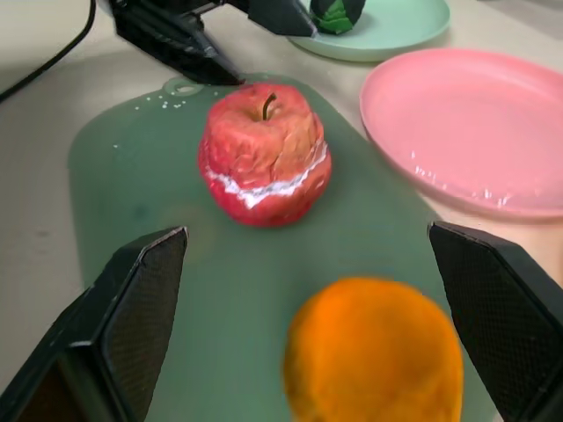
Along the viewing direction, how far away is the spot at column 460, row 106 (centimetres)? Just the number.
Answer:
29.4
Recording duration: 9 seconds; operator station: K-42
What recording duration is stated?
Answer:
The stated recording duration is 9 seconds.
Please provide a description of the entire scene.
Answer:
A red apple with a whitish line around its middle and a blurred, round orange object rest on a green board atop a pale table. A pink plate lies to the right, and part of a pale green plate holding a dark green object is visible at the top. Black gripper fingers frame the lower part of the view, and another dark device with a cable appears at the upper left.
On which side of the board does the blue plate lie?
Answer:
The plate lying to the right of the board is pink, not blue.
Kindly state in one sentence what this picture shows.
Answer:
The picture shows a gripper's view of a tabletop with an apple and a round orange object on a green board, alongside two plates.
